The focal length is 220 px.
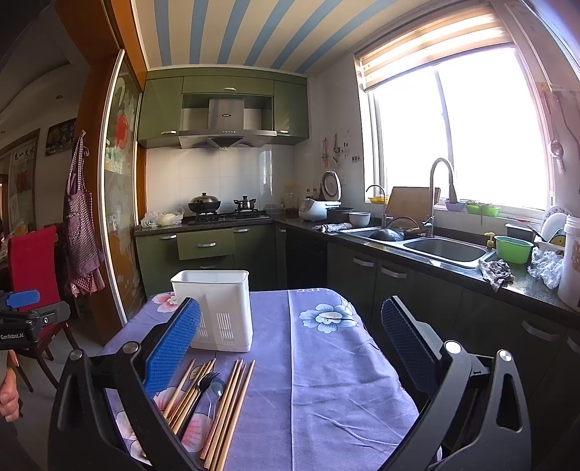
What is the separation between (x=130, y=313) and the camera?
1277mm

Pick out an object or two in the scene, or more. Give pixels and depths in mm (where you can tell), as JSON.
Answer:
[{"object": "sink", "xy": [446, 250], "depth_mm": 915}, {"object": "chopsticks", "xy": [232, 406], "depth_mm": 259}, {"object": "clear spoon", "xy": [215, 393]}, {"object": "green bowl", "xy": [513, 249]}]

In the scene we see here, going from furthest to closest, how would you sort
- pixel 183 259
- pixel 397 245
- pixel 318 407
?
pixel 183 259 → pixel 397 245 → pixel 318 407

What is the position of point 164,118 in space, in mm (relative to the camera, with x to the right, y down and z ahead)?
(-1158, -1135, 1631)

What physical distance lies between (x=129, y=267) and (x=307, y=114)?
2285 mm

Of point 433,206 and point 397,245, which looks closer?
point 397,245

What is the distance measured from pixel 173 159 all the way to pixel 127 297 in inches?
59.18

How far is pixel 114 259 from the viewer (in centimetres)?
115.4

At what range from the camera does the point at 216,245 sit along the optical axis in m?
1.77

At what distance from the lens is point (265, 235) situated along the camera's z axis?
79.40 inches

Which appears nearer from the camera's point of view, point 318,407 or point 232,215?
point 318,407

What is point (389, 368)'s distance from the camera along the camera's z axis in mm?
323

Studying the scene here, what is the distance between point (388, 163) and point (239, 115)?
1.50m

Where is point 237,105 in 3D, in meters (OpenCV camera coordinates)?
(-0.512, -1.363, 1.949)

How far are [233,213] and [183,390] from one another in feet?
6.86

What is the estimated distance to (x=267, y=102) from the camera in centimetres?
209.2

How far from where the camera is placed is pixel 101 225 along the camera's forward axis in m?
0.98

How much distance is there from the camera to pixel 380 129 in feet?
5.14
